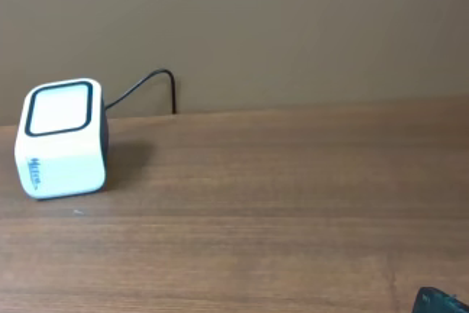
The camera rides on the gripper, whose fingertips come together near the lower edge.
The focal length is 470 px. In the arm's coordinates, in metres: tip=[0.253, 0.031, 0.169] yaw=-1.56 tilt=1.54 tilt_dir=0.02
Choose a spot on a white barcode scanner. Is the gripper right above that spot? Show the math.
White barcode scanner: pixel (61, 144)
Where the gripper would land: below the image
Error right in the image ≈ -0.144 m
Error up in the image ≈ 0.351 m
Image right, in the arm's axes = (cos(yaw), sin(yaw)) = (cos(-1.56), sin(-1.56)) = (0.011, -1.000)
Image up, in the arm's axes = (-sin(yaw), cos(yaw)) = (1.000, 0.011)
Move = error right * image right + error up * image up = -0.144 * (0.011, -1.000) + 0.351 * (1.000, 0.011) = (0.349, 0.148) m
New position = tip + move = (0.253, 0.031) + (0.349, 0.148) = (0.602, 0.179) m
Length of the move = sqrt(0.349^2 + 0.148^2) = 0.379 m
Lined up (within 0.02 m)? 0.379 >= 0.02, so no
